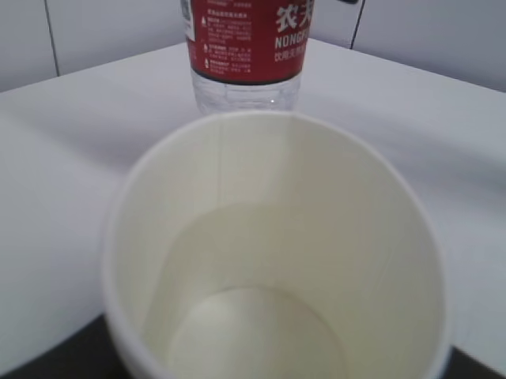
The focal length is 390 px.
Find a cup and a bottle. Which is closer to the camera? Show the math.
Cup: pixel (273, 253), depth ≈ 14.1 cm
Bottle: pixel (247, 43), depth ≈ 19.2 cm
Depths: 14.1 < 19.2
Closer: cup
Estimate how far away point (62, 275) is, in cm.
19.6
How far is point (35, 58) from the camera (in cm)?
37.3
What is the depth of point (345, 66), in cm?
54.7
